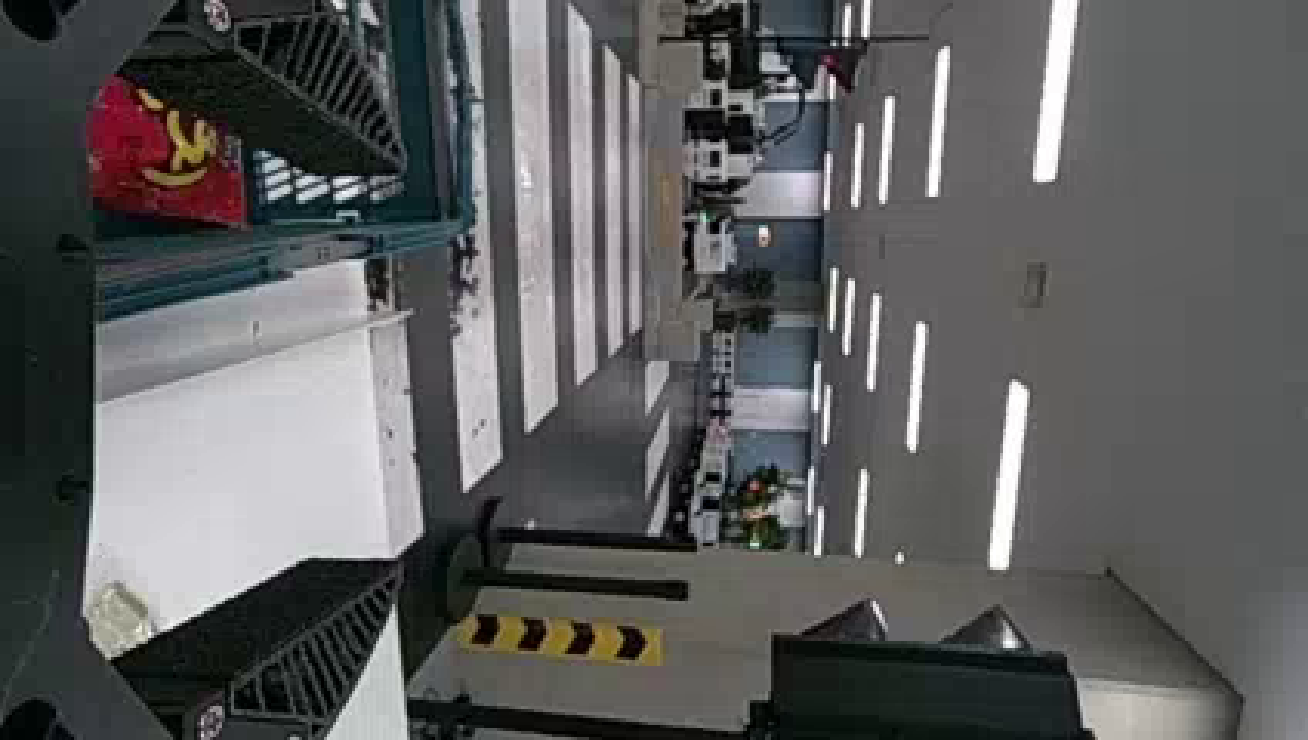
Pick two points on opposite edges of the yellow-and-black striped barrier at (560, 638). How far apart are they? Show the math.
Actual size ≈ 76.3 cm
Endpoints: (461, 629), (660, 648)
Size in pixels = sqrt((660 - 461)^2 + (648 - 629)^2) = 200 px
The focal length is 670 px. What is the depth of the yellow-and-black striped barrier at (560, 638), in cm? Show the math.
Depth = focal length * actual size / size in pixels = 670 * 76.3 / 200 = 255.6 cm
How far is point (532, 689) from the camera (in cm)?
255.5
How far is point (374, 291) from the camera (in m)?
1.926
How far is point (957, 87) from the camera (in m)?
5.318
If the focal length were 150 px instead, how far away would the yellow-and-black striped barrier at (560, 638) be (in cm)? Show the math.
Depth = focal length * actual size / size in pixels = 150 * 76.3 / 200 = 57.2 cm
